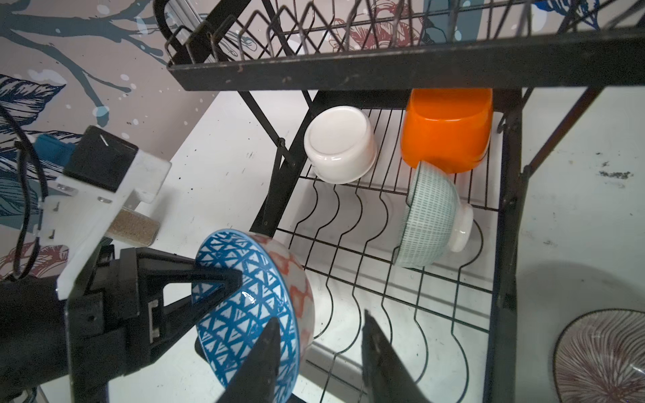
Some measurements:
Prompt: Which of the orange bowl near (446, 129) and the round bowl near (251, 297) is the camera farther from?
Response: the orange bowl

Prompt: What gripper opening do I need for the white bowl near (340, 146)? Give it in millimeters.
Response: approximately 95 millimeters

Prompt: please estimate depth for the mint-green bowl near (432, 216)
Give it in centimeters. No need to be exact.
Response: approximately 20 centimeters

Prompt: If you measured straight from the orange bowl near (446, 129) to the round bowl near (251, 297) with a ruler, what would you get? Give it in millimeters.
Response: approximately 264 millimeters

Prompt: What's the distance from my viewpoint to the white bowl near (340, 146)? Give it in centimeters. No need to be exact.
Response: approximately 31 centimeters

